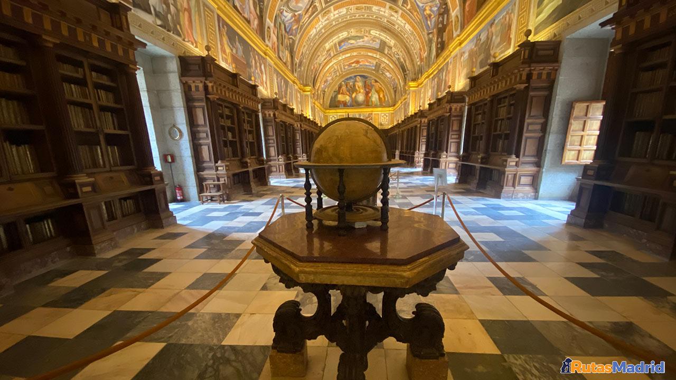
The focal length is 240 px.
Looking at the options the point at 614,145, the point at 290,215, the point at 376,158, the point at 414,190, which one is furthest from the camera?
the point at 414,190

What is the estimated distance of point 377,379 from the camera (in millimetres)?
2000

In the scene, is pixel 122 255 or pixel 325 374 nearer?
pixel 325 374

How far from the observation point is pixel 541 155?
7.60 meters

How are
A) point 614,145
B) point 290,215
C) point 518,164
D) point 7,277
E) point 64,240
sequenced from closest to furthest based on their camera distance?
point 290,215, point 7,277, point 64,240, point 614,145, point 518,164

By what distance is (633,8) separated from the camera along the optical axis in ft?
13.9

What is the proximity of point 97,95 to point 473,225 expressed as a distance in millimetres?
8650

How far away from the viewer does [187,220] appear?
20.8ft

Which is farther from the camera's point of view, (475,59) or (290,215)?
(475,59)

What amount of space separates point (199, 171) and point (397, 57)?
999 inches

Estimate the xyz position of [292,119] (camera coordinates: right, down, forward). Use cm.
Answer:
(-319, -498, 1677)

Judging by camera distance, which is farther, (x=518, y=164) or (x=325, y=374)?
(x=518, y=164)

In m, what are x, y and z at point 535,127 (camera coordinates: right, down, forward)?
(6.16, -1.94, 7.41)

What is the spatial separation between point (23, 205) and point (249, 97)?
7854 mm

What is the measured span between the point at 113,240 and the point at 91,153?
183cm

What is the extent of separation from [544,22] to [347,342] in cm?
1055

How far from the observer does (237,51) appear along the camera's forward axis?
35.4 feet

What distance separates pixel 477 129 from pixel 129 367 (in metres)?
12.6

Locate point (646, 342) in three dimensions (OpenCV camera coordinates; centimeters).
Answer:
(288, 142, 222)

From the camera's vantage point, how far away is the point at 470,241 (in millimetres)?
4605

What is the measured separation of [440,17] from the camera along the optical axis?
15.6 meters

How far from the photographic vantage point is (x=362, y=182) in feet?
6.69

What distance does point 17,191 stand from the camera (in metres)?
3.63
